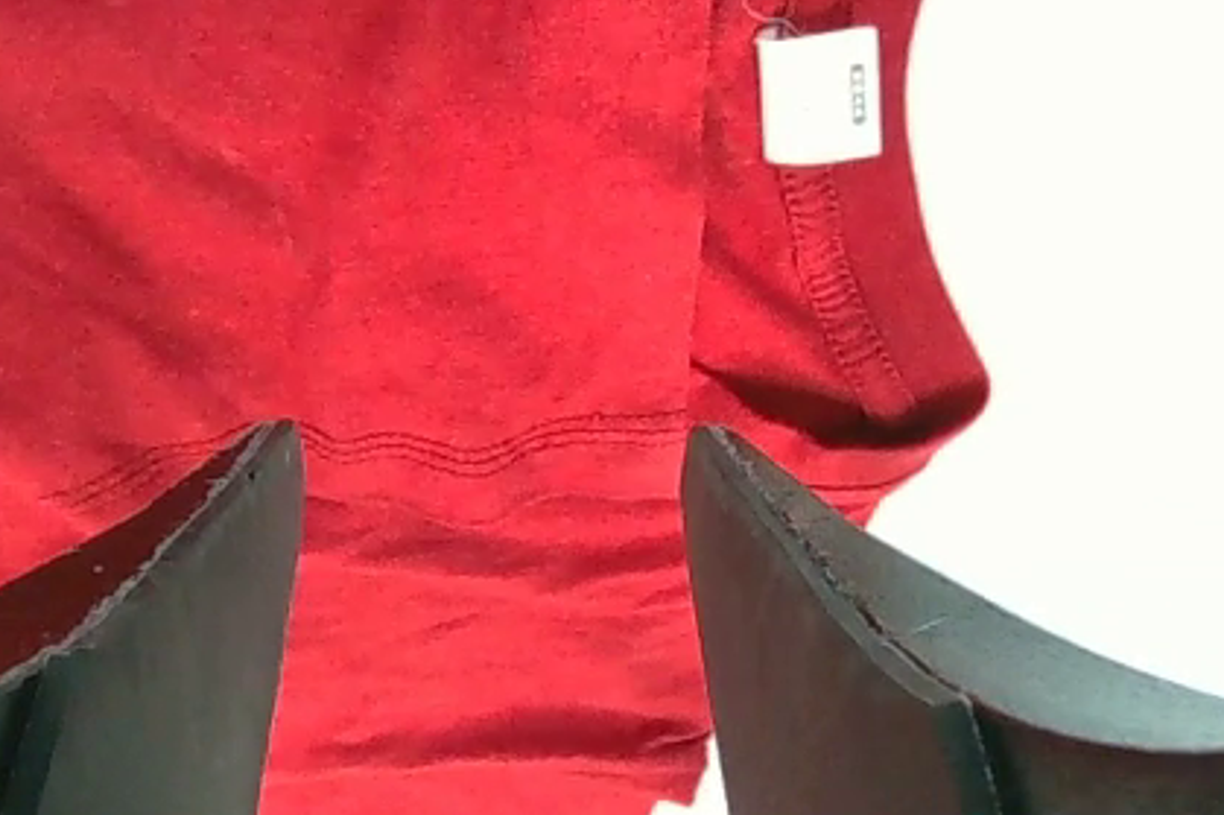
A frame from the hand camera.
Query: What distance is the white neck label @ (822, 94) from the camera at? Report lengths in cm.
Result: 22.1 cm
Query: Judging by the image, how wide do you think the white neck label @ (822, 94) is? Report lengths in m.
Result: 0.025 m
